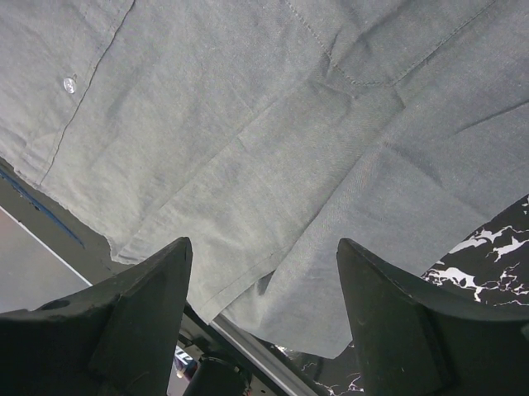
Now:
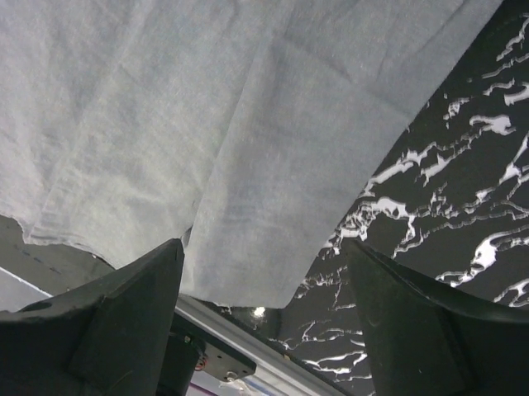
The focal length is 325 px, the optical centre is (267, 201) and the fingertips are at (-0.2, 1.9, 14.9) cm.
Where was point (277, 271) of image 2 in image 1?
[336, 325]
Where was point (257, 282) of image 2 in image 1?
[315, 332]
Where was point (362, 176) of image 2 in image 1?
[432, 257]
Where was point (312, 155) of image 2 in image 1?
[391, 235]
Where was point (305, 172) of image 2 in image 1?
[381, 247]
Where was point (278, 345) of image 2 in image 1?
[322, 389]
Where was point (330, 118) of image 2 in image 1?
[415, 209]
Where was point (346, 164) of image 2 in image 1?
[420, 246]
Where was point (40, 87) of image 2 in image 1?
[164, 143]
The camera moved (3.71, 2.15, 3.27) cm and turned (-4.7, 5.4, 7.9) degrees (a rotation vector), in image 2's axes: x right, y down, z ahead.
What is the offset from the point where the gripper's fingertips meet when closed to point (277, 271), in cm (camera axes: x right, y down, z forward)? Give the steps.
In image 1: (336, 325)
Lens distortion: small
With the camera's turn undone = (336, 325) rotated by (4.7, -5.4, -7.9) degrees = (317, 286)
Disparity in x = 317 − 277 = 40 px
Pixels from centre = 317 − 267 = 50 px
Depth = (focal length × move right − pixels from centre × move ahead) ÷ disparity = (325 × 3.71 − 50 × 3.27) ÷ 40 = (1205.75 − 163.5) ÷ 40 = 1042.25 ÷ 40 = 26.1 cm
Right of the camera = (x − centre x) × depth ÷ focal length = (277 − 267) × 26.1 ÷ 325 = 0.8 cm
Down from the camera = (y − centre y) × depth ÷ focal length = (271 − 201) × 26.1 ÷ 325 = 5.6 cm
From the fingertips = (right, down, depth) − fingertips = (0.8, 5.6, 26.1) − (-0.2, 1.9, 14.9) = (1.0, 3.7, 11.2) cm
Would closing now pinch that exact spot? no
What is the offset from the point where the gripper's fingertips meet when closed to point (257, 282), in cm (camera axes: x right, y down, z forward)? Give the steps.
In image 1: (315, 332)
Lens distortion: small
With the camera's turn undone = (315, 332) rotated by (4.7, -5.4, -7.9) degrees = (298, 295)
Disparity in x = 298 − 257 = 41 px
Pixels from centre = 298 − 267 = 31 px
Depth = (focal length × move right − pixels from centre × move ahead) ÷ disparity = (325 × 3.71 − 31 × 3.27) ÷ 41 = (1205.75 − 101.37) ÷ 41 = 1104.38 ÷ 41 = 26.9 cm
Right of the camera = (x − centre x) × depth ÷ focal length = (257 − 267) × 26.9 ÷ 325 = -0.8 cm
Down from the camera = (y − centre y) × depth ÷ focal length = (282 − 201) × 26.9 ÷ 325 = 6.7 cm
From the fingertips = (right, down, depth) − fingertips = (-0.8, 6.7, 26.9) − (-0.2, 1.9, 14.9) = (-0.6, 4.8, 12.0) cm
Would closing now pinch that exact spot? no
